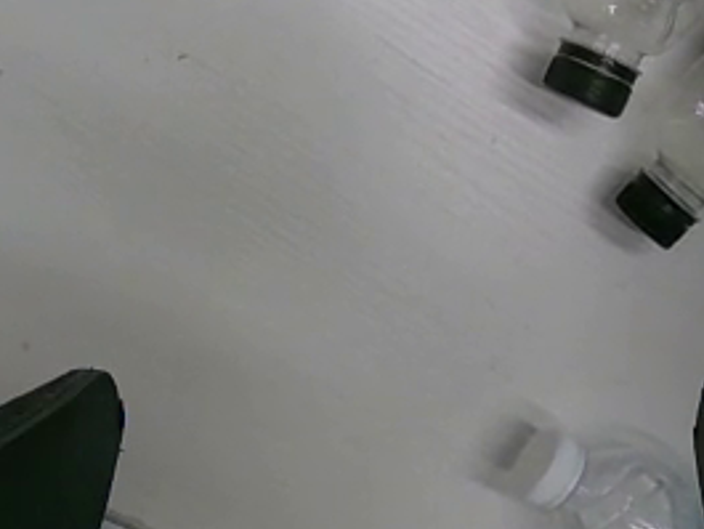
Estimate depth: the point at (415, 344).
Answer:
43.0 centimeters.
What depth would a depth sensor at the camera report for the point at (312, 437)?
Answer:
43.6 centimeters.
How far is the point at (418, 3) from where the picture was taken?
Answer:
39.8 centimeters.
